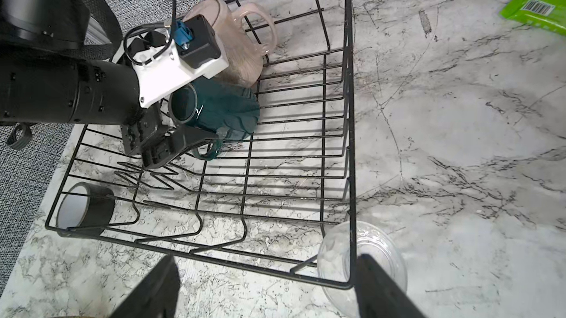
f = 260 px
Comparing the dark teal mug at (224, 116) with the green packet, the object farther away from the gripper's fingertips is the green packet.
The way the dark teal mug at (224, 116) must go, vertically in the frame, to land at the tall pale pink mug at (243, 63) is up.
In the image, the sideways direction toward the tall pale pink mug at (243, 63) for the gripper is left.
